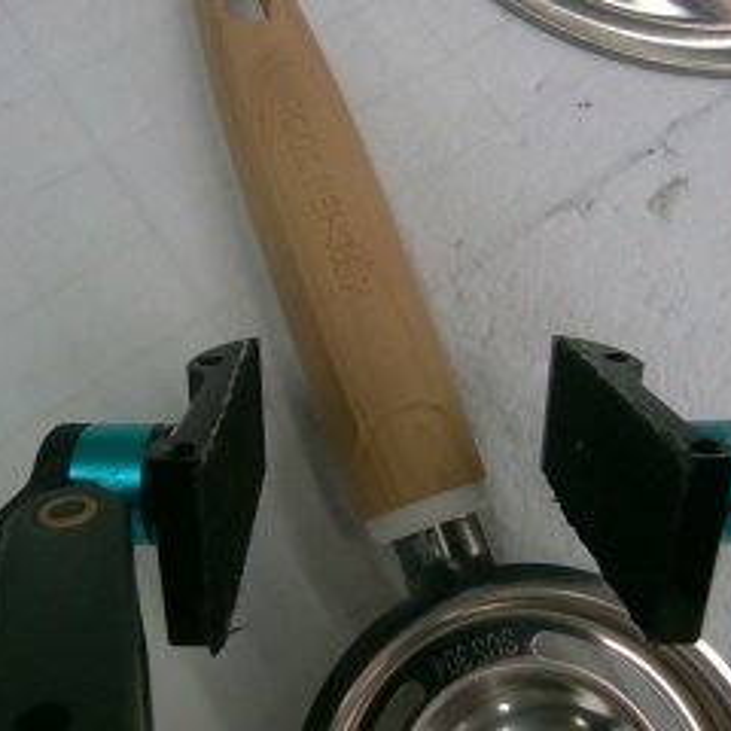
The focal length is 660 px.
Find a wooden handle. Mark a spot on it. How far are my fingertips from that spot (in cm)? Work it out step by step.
Where the fingertips would meet: at (389, 403), depth ≈ 11.2 cm
Wooden handle: at (348, 293), depth ≈ 10.5 cm
Ahead = object depth − fingertip depth = 10.5 − 11.2 = -0.7 cm
Right of the fingertips ≈ -0.7 cm
Down from the fingertips ≈ -1.8 cm
Total distance = √(ahead² + right² + down²) = √((-0.7)² + (-0.7)² + (-1.8)²) = 2.1 cm
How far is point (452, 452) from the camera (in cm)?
10.0
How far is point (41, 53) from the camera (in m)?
0.13
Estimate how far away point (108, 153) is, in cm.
12.8
